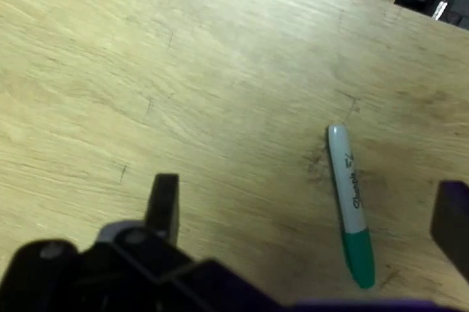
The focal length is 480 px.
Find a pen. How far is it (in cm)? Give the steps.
Location: (352, 217)
Edge pixels: (333, 125), (365, 288)
Size in pixels = sqrt((365 - 333)^2 + (288 - 125)^2) = 166 px
True size: about 13.6 cm
Distance = focal length * true size / size in pixels = 480 * 13.6 / 166 = 39.3 cm
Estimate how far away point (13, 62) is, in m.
0.401
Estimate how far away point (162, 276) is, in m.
0.096
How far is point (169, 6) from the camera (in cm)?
37.1
